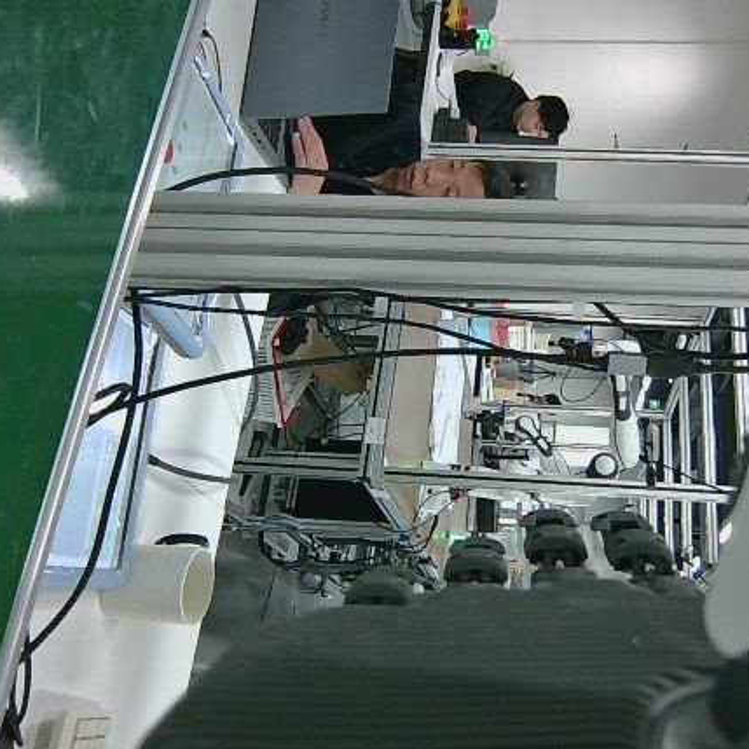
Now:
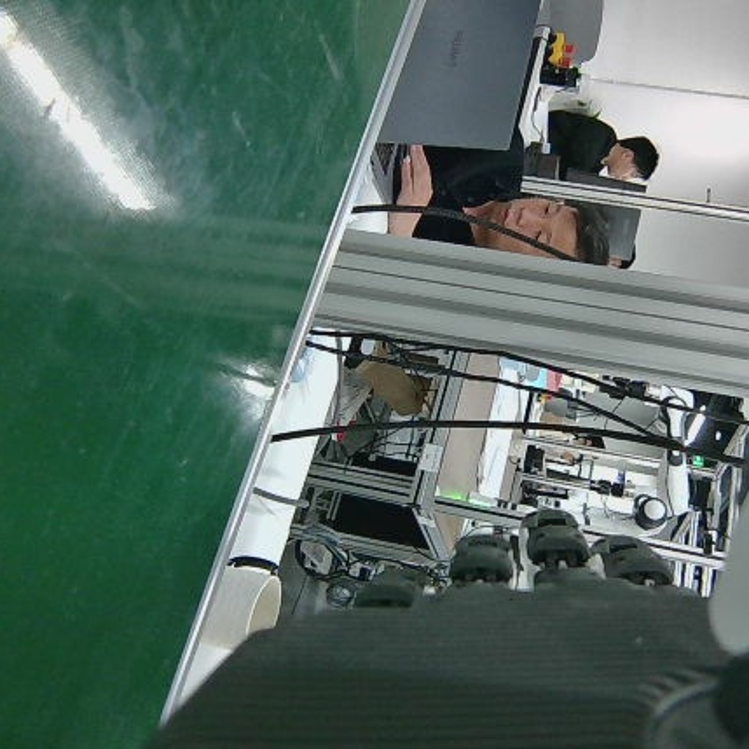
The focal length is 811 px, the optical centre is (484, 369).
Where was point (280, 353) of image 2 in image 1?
[94, 305]
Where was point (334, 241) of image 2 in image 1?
[142, 204]
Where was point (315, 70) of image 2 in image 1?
[83, 42]
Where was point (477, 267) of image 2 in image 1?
[315, 218]
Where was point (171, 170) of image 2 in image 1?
out of view
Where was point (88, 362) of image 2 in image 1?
out of view
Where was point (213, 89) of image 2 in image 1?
out of view
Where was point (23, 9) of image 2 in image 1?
out of view
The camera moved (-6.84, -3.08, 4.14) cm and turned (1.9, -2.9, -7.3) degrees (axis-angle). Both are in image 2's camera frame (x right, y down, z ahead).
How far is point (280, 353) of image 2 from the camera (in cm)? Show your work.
Match in image 1: (94, 305)
Lens distortion: small
With the camera's turn undone = (94, 305) rotated by (-1.9, 2.9, 7.3) degrees = (154, 288)
Parallax in x = 154 - 280 = -126 px
Pixels from centre = 154 - 484 = -330 px
Depth = (focal length × move right - pixels from centre × move ahead) / parallax = (811 × (-6.84) - (-330) × 4.14) / (-126) = (-5547.24 - (-1366.2)) / (-126) = -4181.04 / (-126) = 33.2 cm
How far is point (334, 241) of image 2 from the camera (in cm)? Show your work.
Match in image 1: (142, 204)
Lens distortion: small
With the camera's turn undone = (142, 204) rotated by (-1.9, 2.9, 7.3) degrees = (213, 196)
Parallax in x = 213 - 334 = -121 px
Pixels from centre = 213 - 484 = -271 px
Depth = (focal length × move right - pixels from centre × move ahead) / parallax = (811 × (-6.84) - (-271) × 4.14) / (-121) = (-5547.24 - (-1121.94)) / (-121) = -4425.3 / (-121) = 36.6 cm
